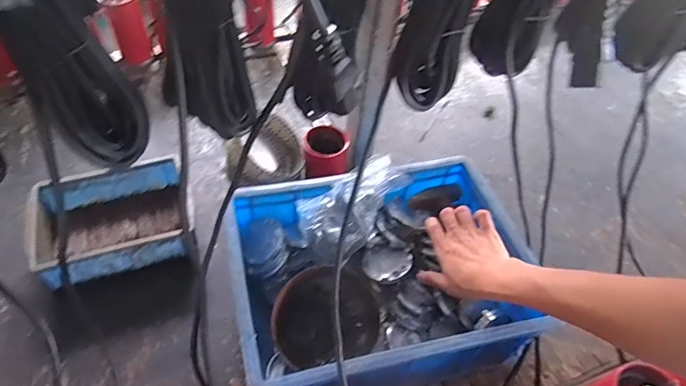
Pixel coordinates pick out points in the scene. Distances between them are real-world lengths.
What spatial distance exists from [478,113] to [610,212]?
1.130 ft

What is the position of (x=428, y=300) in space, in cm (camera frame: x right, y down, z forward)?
(12.8, 16.1, 67.2)

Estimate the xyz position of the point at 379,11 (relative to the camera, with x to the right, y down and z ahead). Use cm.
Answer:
(4.7, -23.4, 58.0)

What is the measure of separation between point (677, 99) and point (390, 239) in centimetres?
96.0

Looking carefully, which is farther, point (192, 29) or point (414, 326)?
point (414, 326)

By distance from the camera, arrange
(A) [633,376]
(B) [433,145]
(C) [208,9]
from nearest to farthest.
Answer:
1. (C) [208,9]
2. (A) [633,376]
3. (B) [433,145]

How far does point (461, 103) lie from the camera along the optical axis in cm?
107.0

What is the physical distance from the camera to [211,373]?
61.5cm

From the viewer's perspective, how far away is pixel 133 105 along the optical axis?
0.382 metres

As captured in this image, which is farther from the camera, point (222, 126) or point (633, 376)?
point (633, 376)

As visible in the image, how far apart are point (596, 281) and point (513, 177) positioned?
51.6 centimetres

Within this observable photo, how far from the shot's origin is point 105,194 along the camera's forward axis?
30.86 inches

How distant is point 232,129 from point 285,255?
11.49 inches

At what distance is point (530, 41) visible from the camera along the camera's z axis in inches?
20.17

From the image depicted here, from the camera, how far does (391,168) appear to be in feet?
2.262

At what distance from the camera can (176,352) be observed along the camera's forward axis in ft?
2.108

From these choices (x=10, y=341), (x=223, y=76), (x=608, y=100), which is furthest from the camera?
(x=608, y=100)

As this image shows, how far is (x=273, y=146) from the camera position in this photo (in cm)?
82.0

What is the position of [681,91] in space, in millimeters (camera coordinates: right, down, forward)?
(904, -272, 1240)

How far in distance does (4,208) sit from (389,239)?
683mm

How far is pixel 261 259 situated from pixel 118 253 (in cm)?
22.5

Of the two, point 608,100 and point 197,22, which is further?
point 608,100

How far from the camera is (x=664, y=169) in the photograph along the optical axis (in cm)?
97.1
